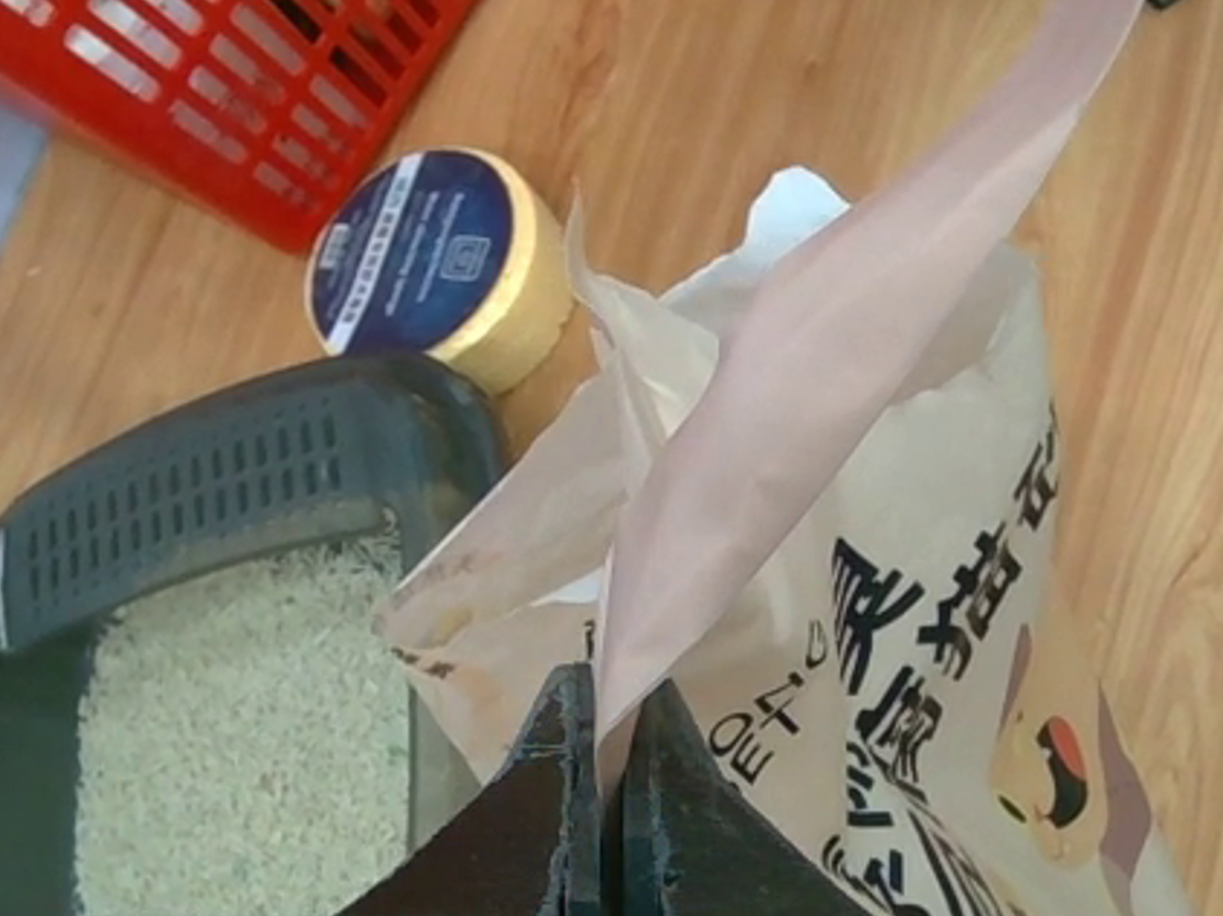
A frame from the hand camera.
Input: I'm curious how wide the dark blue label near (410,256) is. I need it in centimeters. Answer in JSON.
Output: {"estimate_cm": 9.4}
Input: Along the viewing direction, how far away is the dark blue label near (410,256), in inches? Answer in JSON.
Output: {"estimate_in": 19.4}
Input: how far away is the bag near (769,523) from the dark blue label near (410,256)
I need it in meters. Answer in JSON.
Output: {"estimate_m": 0.396}
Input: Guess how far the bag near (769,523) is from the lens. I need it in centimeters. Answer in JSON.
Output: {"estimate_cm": 12.7}
